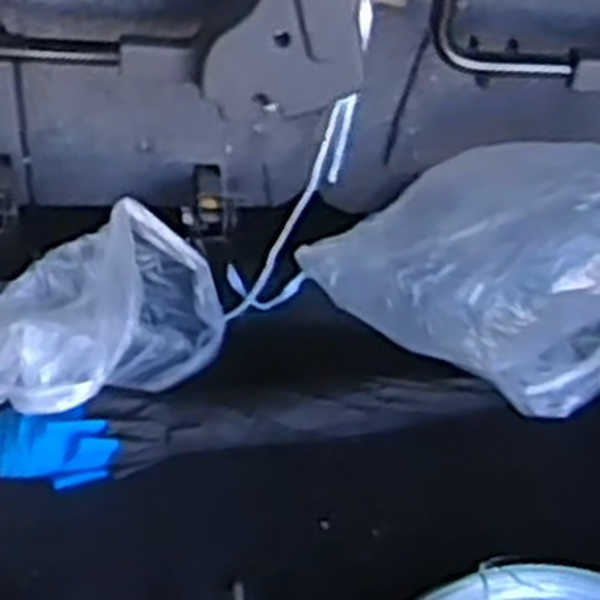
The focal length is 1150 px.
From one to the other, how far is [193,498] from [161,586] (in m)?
0.114

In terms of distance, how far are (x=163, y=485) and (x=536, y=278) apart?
0.451 meters

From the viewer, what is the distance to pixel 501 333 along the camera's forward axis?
4.023 ft

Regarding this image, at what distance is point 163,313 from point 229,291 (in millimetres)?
102

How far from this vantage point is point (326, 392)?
1.258 m

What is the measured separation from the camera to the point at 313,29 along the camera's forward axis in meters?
1.018

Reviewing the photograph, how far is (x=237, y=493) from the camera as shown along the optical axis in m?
1.239

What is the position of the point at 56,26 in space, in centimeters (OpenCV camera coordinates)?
(-23.7, -26.3, 113.1)

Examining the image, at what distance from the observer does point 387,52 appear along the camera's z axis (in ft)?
4.111

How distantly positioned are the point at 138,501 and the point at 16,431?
16.0cm

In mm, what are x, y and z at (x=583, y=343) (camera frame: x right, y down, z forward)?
(327, 52, 1358)

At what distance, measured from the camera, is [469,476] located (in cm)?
127.5

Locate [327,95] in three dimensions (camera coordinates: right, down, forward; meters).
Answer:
(0.024, -0.186, 1.080)

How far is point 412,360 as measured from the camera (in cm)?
130.9

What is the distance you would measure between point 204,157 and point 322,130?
16.2 cm

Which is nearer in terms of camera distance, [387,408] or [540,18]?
[540,18]

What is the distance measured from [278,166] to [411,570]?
487mm

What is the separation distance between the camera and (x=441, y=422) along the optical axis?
1302mm

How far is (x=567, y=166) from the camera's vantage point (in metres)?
1.207
